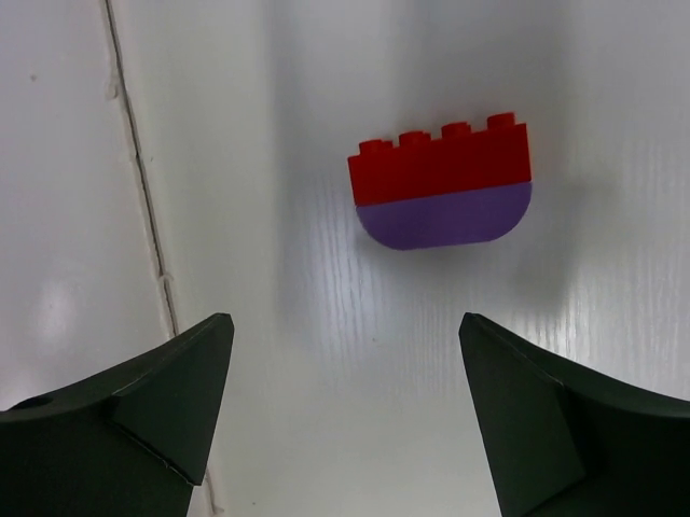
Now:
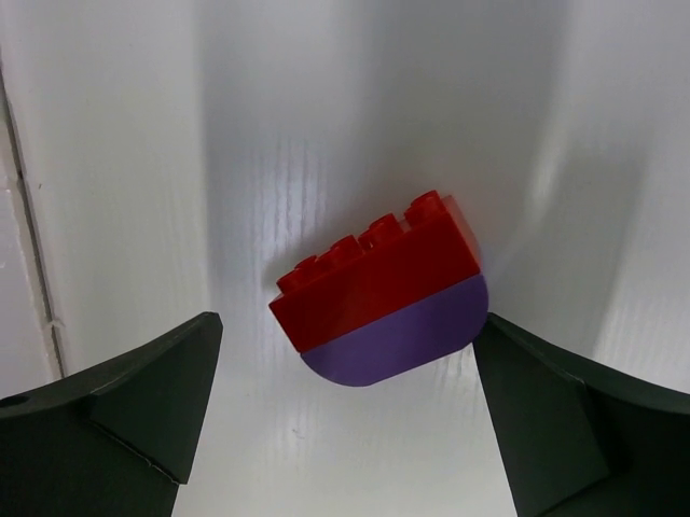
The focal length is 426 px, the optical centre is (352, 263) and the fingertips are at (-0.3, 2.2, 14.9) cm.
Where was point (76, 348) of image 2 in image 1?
[182, 299]
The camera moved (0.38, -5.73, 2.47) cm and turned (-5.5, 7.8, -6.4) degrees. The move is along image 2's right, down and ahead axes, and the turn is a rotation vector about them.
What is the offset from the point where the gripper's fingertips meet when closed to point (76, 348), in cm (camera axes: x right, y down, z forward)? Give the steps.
Same point in image 1: (182, 299)
Lens distortion: small
Corrected for the turn = (182, 299) rotated by (5.5, -7.8, 6.4) degrees = (110, 235)
Parallax in y = 235 - 348 = -113 px
Pixels from centre = 235 - 263 = -28 px
Depth = (focal length · move down - pixels from centre · move ahead) / parallax = (426 · (-5.73) - (-28) · 2.47) / (-113) = (-2440.98 - (-69.16)) / (-113) = -2371.82 / (-113) = 21.0 cm
Right of the camera ≈ -13.8 cm
Down from the camera ≈ 4.2 cm
Offset = (right, down, depth) - fingertips = (-13.8, 4.2, 21.0) - (-0.3, 2.2, 14.9) = (-13.5, 2.0, 6.1) cm
If I closed now, would that point be between the fingertips? no
